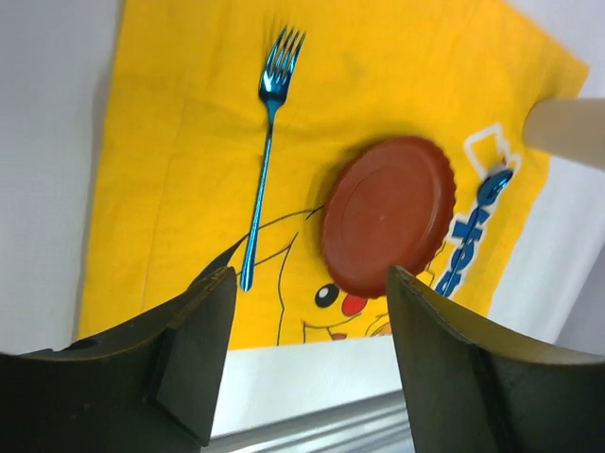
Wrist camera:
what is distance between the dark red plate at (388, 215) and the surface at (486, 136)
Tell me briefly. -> Roughly 0.160 m in a straight line.
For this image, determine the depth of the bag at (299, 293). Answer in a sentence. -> The camera can't see the bag from here.
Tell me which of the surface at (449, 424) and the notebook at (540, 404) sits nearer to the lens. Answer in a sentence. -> I can't tell, because I don't see any notebook.
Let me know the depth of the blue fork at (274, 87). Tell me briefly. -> About 0.278 m.
